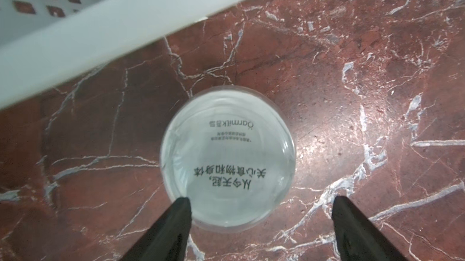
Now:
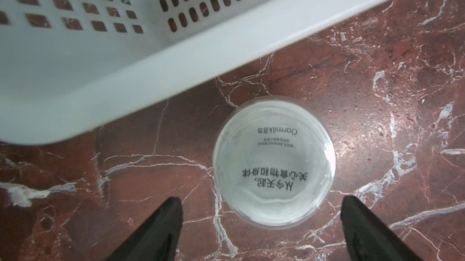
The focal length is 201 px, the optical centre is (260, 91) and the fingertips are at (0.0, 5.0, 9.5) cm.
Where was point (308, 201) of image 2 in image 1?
[268, 199]
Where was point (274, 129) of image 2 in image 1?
[229, 122]
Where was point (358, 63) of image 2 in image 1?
[326, 54]
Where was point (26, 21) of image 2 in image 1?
out of view
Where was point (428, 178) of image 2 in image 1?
[399, 171]
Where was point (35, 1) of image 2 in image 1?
out of view
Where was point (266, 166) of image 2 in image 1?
[222, 163]
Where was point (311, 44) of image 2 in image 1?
[278, 34]
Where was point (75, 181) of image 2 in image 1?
[18, 188]
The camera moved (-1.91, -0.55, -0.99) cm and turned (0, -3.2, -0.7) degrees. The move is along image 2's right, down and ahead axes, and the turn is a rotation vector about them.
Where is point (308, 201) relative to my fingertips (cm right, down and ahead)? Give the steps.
Same point in image 1: (268, 199)
Lens distortion: small
Corrected for the turn = (268, 199) rotated by (0, 3.2, 0.7) degrees = (278, 200)
Disparity in x = 278 - 308 = -30 px
Pixels from centre = 278 - 260 = 18 px
Depth = (focal length × move right - pixels from centre × move ahead) / disparity = (201 × (-1.91) - 18 × (-0.99)) / (-30) = (-383.91 - (-17.82)) / (-30) = -366.09 / (-30) = 12.2 cm
Right of the camera ≈ 2.9 cm
Down from the camera ≈ 6.3 cm
From the fingertips = (right, down, depth) - fingertips = (2.9, 6.3, 12.2) - (0.0, 5.0, 9.5) = (2.9, 1.3, 2.7) cm
Between the fingers? no
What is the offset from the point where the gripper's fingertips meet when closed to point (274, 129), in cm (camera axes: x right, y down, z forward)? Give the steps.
Same point in image 1: (229, 122)
Lens distortion: small
Corrected for the turn = (229, 122) rotated by (0, 3.2, 0.7) degrees = (240, 121)
Disparity in x = 240 - 274 = -34 px
Pixels from centre = 240 - 260 = -20 px
Depth = (focal length × move right - pixels from centre × move ahead) / disparity = (201 × (-1.91) - (-20) × (-0.99)) / (-34) = (-383.91 - 19.8) / (-34) = -403.71 / (-34) = 11.9 cm
Right of the camera ≈ 0.8 cm
Down from the camera ≈ 2.1 cm
From the fingertips = (right, down, depth) - fingertips = (0.8, 2.1, 11.9) - (0.0, 5.0, 9.5) = (0.8, -2.9, 2.4) cm
Between the fingers? no
